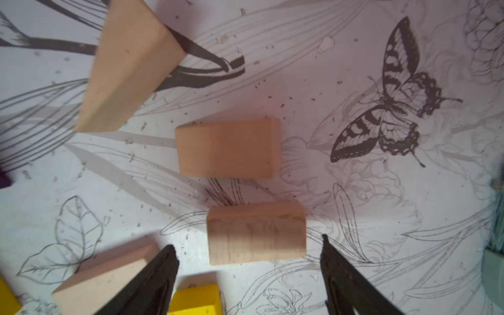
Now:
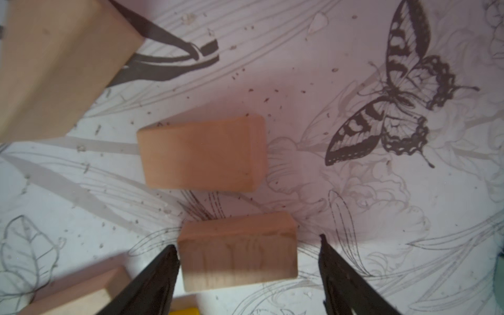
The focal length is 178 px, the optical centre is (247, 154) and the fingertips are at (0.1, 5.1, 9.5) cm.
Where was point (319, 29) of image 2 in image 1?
[327, 48]
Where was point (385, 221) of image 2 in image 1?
[382, 213]
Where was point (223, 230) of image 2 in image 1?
[244, 212]
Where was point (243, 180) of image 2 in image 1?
[265, 168]
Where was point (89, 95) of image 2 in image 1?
[141, 98]
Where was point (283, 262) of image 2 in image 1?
[294, 242]
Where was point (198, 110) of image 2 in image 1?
[226, 112]
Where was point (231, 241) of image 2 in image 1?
[251, 221]
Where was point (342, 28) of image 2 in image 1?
[346, 49]
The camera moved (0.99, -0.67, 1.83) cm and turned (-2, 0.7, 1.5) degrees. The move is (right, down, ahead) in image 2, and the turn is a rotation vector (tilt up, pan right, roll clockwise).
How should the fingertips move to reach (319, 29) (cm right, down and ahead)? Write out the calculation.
In image 1: (327, 48)
Lens distortion: small
With the camera's turn undone = (327, 48) rotated by (2, -0.7, -1.5) degrees = (323, 38)
Disparity in y = 38 - 29 = 9 px, too small to triangulate
Depth by eye ~ 8.9 cm
Right of the camera ~ 3.6 cm
Down from the camera ~ -5.9 cm
From the fingertips = (right, down, depth) - fingertips = (3.6, -5.9, 8.9) - (0.1, 5.1, 9.5) = (3.5, -11.0, -0.6) cm
Between the fingers? no
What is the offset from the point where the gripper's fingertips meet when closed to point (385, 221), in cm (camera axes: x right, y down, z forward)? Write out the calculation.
In image 1: (382, 213)
Lens distortion: small
With the camera's turn undone = (382, 213) rotated by (2, -0.7, -1.5) degrees = (379, 202)
Disparity in y = 202 - 221 = -19 px
Pixels from centre = 202 - 154 = 48 px
Depth = (focal length * move down - pixels from centre * move ahead) / disparity = (178 * (-0.67) - 48 * 1.83) / (-19) = (-119.26 - 87.84) / (-19) = -207.1 / (-19) = 10.9 cm
Right of the camera ~ 8.5 cm
Down from the camera ~ 3.9 cm
From the fingertips = (right, down, depth) - fingertips = (8.5, 3.9, 10.9) - (0.1, 5.1, 9.5) = (8.4, -1.2, 1.4) cm
Between the fingers? no
